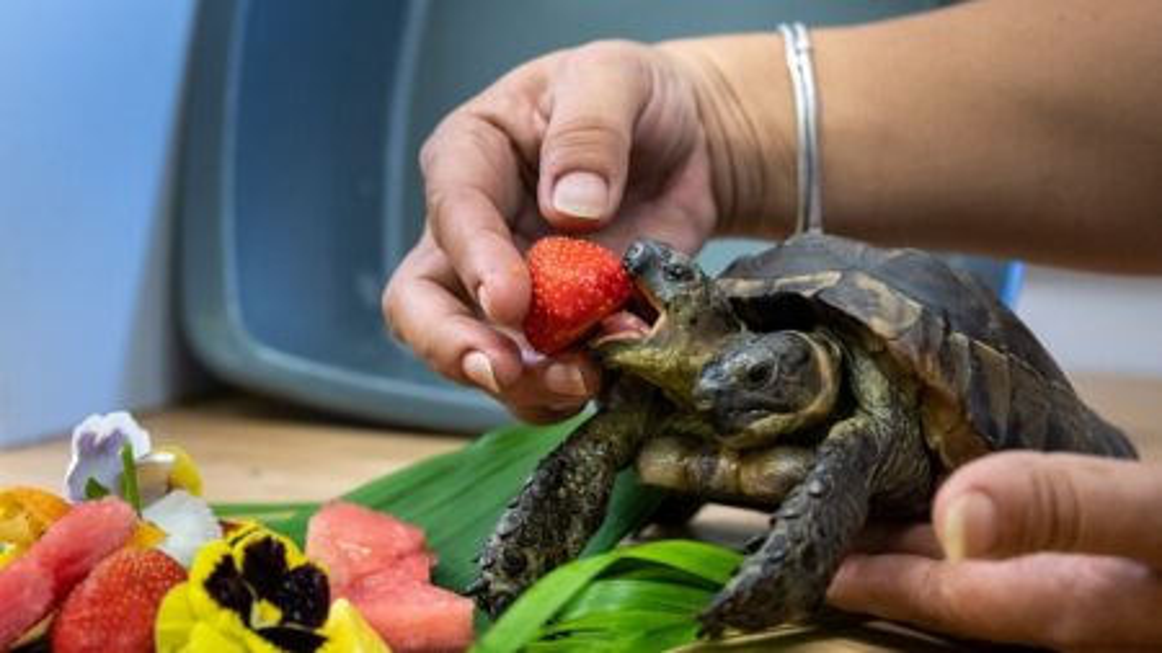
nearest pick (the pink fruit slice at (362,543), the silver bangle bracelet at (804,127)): The pink fruit slice
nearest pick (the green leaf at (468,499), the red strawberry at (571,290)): The red strawberry
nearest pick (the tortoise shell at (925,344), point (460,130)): The tortoise shell at (925,344)
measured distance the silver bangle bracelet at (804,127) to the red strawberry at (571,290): 23.8 centimetres
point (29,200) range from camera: 95.0 centimetres
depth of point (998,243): 84.4 centimetres
